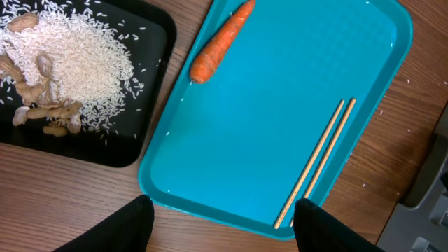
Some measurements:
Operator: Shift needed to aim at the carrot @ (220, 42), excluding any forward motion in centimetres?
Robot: left by 0.5 / up by 4.2
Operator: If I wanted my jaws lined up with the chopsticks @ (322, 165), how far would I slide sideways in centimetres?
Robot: right by 16.6
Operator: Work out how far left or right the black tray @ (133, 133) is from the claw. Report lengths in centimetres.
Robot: left by 12.0
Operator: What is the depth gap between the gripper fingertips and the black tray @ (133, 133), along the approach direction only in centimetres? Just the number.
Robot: 19.3
